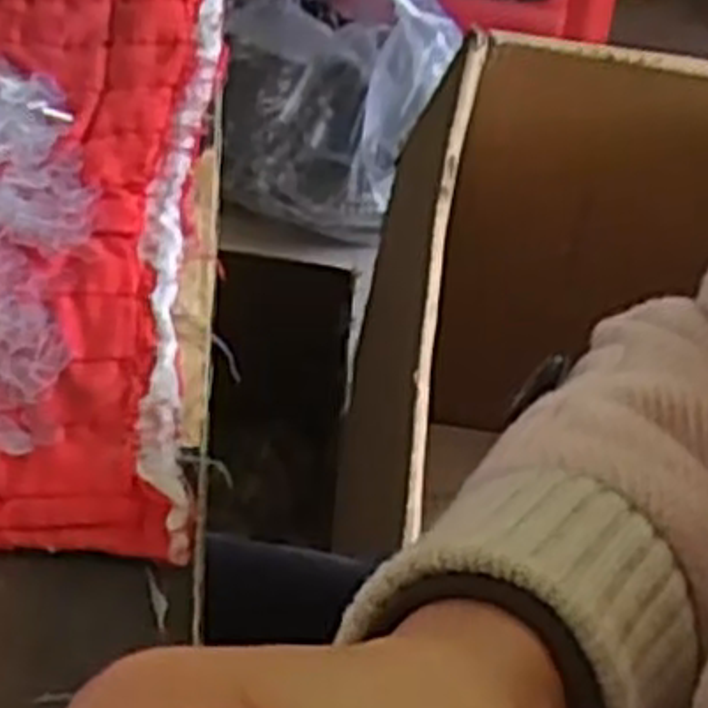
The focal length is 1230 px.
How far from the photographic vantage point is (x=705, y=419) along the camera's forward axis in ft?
1.078

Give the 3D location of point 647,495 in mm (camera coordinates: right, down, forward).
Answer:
(70, 34, 301)

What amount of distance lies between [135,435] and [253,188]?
3.458ft

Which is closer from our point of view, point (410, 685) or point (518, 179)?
point (410, 685)

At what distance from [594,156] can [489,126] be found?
8.6 centimetres

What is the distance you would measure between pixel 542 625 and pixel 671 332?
0.466 feet

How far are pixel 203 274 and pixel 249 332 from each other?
595mm

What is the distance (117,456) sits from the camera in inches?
15.42

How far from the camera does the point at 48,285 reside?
432mm

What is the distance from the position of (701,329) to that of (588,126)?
1.859ft

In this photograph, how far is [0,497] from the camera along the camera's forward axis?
0.379 metres

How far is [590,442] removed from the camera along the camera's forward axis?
0.318m

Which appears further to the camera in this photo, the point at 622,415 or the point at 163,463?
the point at 163,463

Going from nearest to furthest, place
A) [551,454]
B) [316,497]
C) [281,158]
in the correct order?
[551,454]
[316,497]
[281,158]

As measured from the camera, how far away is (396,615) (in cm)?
27.3

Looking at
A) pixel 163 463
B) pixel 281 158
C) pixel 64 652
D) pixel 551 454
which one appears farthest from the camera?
pixel 281 158

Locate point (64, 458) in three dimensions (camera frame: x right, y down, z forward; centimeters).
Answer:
(-9.3, 3.3, 38.8)

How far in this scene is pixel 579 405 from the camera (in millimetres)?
338

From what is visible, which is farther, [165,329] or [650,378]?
[165,329]

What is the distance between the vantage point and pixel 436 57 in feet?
4.128

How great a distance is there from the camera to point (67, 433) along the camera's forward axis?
39.5 centimetres

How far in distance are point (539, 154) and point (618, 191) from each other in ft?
0.247

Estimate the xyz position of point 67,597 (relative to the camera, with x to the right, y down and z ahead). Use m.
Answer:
(-0.087, 0.074, 0.365)
